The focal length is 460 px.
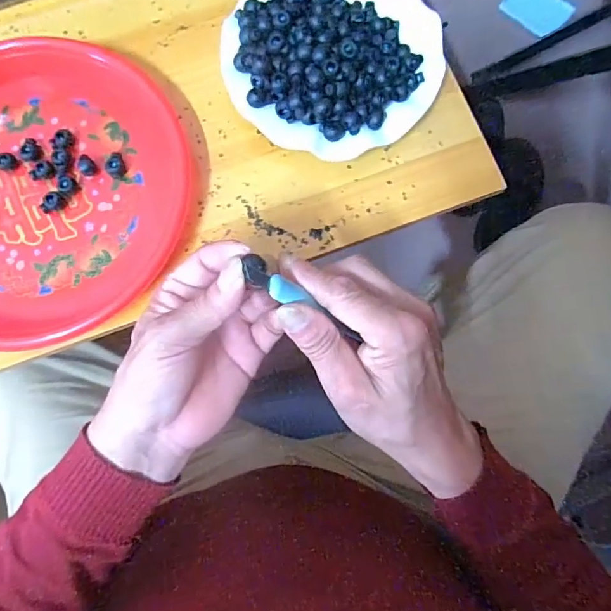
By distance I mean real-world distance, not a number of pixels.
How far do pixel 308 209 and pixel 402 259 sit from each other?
1.949 ft

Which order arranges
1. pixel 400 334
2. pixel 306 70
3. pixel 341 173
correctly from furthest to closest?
1. pixel 341 173
2. pixel 306 70
3. pixel 400 334

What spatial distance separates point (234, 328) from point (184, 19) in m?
0.306

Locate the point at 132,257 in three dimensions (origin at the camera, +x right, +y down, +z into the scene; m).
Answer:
(-0.143, -0.040, 0.369)

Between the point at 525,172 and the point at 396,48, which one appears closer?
the point at 396,48

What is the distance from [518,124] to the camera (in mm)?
906

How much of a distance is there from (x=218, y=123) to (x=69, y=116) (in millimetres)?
130

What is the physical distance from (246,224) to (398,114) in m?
0.156

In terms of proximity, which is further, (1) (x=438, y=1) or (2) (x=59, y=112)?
(1) (x=438, y=1)

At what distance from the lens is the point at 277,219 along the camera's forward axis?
15.01 inches

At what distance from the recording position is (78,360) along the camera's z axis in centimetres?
41.5

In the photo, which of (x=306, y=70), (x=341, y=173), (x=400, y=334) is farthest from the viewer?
(x=341, y=173)

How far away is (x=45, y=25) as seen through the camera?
1.309 feet

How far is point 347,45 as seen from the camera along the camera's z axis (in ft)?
1.161

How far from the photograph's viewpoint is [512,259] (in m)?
0.464

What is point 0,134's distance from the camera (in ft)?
1.244

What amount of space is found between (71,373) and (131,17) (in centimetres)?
32.9

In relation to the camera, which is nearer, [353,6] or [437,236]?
[353,6]

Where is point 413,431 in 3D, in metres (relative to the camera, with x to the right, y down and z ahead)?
(0.060, 0.070, 0.263)

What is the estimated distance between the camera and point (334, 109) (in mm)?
359

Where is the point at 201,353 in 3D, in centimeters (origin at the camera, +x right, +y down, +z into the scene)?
(-6.5, 2.9, 28.1)

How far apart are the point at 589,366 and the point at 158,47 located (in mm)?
493

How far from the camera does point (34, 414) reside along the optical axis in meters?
0.380
